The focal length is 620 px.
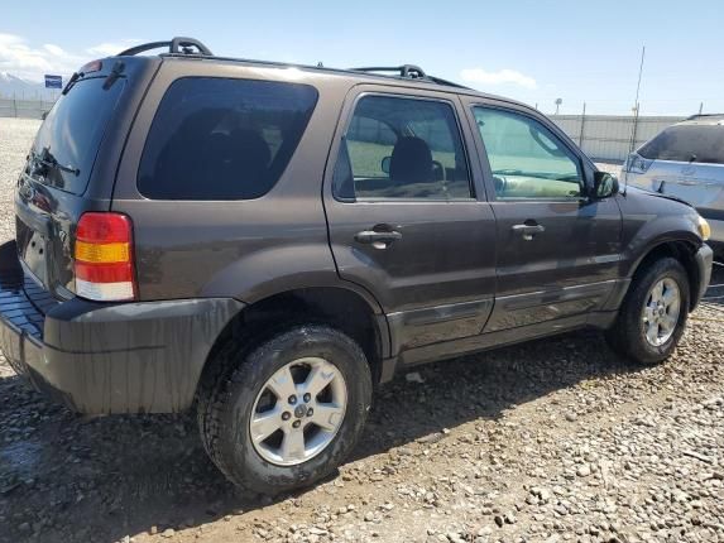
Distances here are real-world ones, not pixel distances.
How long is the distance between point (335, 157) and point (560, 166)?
174 centimetres

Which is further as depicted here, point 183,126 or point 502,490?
point 502,490

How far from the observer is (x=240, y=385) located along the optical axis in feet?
8.57

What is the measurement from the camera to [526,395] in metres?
4.03

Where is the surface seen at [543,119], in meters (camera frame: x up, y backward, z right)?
(0.95, -3.86, 1.14)

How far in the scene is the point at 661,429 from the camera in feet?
12.0

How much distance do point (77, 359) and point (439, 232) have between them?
176cm

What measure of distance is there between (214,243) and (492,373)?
99.1 inches

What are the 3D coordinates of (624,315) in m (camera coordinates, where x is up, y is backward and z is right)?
(-0.30, -4.34, 1.83)

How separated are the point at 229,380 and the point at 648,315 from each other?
3166 mm

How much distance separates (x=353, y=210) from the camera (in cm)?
286

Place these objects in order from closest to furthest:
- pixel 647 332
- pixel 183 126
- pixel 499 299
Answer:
1. pixel 183 126
2. pixel 499 299
3. pixel 647 332

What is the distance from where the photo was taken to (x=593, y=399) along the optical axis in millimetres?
4021

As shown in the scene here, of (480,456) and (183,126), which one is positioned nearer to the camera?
(183,126)

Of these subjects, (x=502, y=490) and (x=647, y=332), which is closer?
(x=502, y=490)

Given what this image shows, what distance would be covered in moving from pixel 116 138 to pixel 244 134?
1.69 ft

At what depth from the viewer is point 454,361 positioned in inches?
176

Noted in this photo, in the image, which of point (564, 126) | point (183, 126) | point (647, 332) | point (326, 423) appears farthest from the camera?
point (564, 126)

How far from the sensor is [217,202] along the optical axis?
250 centimetres

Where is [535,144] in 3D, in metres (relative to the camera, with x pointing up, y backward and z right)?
(0.79, -3.84, 1.08)

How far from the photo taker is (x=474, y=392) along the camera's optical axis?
159 inches

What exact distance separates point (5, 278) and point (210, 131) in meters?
1.46

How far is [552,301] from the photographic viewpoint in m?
3.78
